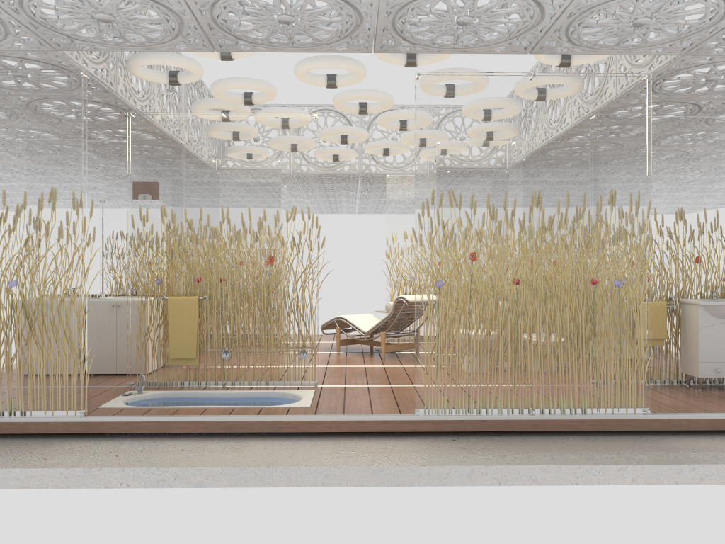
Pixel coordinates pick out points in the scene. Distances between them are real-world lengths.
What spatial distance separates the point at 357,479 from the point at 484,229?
6.68 feet

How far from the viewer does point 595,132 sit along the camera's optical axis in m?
4.78

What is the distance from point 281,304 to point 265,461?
6.70 ft

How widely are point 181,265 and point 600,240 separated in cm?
372

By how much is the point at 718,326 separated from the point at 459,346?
8.89 feet

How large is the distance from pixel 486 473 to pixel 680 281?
3229 millimetres

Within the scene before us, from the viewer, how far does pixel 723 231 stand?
606 cm

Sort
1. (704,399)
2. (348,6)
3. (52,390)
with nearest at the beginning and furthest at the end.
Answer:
(348,6) → (52,390) → (704,399)

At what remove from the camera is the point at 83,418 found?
4721 millimetres

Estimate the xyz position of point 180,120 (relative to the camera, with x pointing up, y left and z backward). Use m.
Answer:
(1.43, 1.72, -5.96)

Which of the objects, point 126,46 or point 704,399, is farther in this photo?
point 704,399

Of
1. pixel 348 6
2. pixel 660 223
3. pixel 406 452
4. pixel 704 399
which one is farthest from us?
pixel 660 223

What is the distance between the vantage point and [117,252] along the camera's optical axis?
7.17m

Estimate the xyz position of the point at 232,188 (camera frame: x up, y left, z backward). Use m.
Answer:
(0.80, 1.23, -5.97)

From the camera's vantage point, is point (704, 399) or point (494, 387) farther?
point (704, 399)

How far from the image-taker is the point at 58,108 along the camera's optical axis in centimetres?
470

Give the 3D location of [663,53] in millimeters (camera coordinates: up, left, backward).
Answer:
(1699, -2338, -4885)

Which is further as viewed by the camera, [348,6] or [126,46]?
[126,46]

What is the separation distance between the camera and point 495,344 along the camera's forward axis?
476cm

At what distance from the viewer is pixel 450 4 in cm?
399

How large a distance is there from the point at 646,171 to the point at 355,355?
4.54m

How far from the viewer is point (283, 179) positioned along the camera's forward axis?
5979 mm

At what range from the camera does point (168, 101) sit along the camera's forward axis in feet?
25.5
